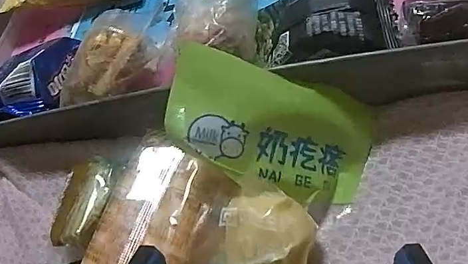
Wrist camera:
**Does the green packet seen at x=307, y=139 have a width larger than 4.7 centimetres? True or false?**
false

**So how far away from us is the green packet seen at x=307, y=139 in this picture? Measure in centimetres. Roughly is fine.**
14

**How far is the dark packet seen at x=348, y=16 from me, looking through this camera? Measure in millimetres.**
145

